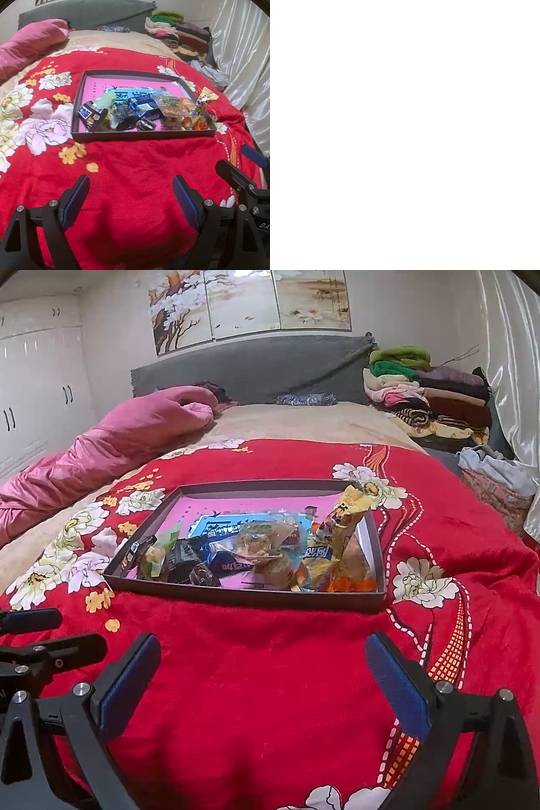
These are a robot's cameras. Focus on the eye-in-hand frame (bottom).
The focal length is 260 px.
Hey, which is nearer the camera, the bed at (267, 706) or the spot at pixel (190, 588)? I'd say the bed at (267, 706).
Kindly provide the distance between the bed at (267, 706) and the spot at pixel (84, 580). Somewhere around 27.2 centimeters.
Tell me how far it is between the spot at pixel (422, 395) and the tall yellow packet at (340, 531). It's about 169.1 centimeters.
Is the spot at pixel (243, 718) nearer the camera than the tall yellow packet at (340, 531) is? yes
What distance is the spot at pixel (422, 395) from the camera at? The camera is 125.3 centimeters from the spot at pixel (422, 395).
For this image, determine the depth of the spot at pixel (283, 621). Roughly 20.8 centimeters.
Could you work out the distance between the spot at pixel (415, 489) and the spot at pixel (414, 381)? My estimate is 150.2 centimeters.
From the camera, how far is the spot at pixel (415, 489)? It's about 39.7 centimeters away.
